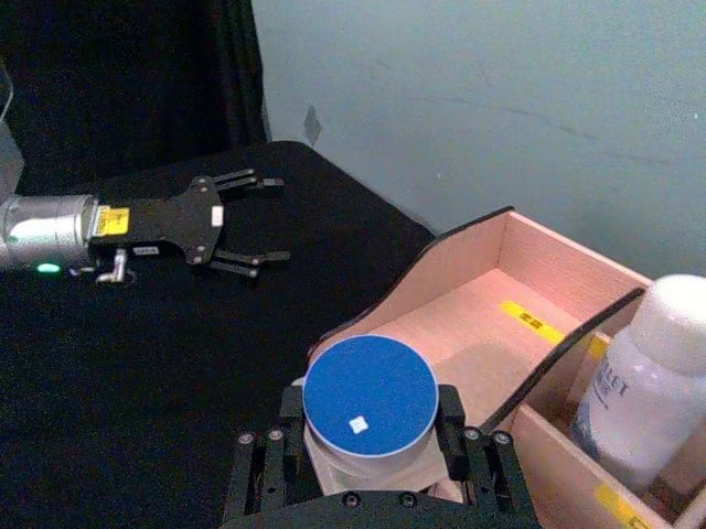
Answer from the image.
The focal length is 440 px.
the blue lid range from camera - 149 millimeters
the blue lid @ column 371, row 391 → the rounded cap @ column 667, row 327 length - 120 millimeters
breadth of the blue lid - 45 millimeters
